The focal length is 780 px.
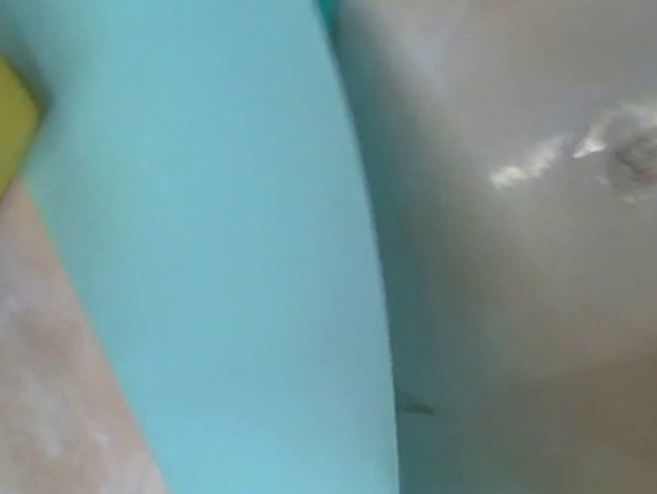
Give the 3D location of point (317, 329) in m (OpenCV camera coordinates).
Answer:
(-0.001, 0.013, 0.119)

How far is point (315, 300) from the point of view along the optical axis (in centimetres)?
11.7

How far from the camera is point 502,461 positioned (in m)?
0.101

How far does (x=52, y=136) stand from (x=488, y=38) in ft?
0.311

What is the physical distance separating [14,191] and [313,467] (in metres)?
0.092

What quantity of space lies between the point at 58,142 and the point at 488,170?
9.2 cm

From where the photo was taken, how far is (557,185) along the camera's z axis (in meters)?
0.085

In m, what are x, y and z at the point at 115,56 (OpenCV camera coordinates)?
(-0.034, -0.031, 0.133)

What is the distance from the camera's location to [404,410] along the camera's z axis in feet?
0.364

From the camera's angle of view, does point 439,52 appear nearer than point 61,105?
Yes

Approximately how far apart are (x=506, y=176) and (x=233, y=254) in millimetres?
53

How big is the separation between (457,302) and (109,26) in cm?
7.4

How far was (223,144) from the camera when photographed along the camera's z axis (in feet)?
0.397

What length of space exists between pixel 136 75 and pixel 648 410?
9.3 centimetres

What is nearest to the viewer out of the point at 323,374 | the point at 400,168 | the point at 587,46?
the point at 587,46

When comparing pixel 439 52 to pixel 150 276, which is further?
pixel 150 276

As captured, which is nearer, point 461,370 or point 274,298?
point 461,370

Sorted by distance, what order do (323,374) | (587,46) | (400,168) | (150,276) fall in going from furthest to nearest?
(150,276) > (323,374) > (400,168) > (587,46)

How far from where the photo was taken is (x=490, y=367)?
0.323 ft

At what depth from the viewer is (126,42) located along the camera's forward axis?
0.130m

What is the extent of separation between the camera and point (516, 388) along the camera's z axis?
3.80 inches

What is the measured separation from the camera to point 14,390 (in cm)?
20.7

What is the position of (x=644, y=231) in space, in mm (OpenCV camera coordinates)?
(34, -2, 80)
